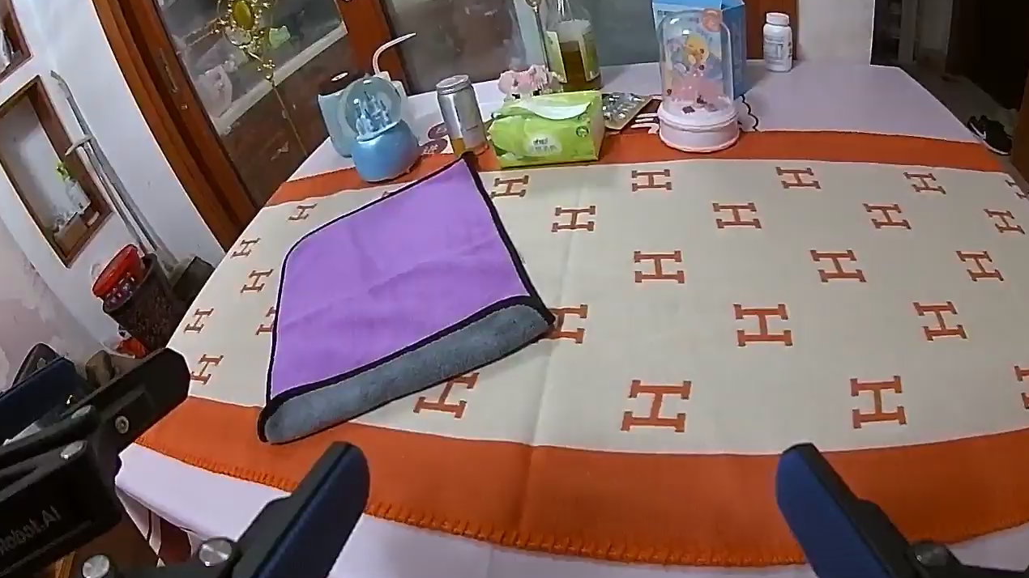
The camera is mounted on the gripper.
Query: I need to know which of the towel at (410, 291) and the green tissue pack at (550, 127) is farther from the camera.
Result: The green tissue pack
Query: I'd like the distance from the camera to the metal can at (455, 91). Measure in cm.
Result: 62.0 cm
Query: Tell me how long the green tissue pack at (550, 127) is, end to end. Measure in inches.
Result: 5.8 in
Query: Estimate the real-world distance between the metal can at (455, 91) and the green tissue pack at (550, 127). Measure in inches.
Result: 6.1 in
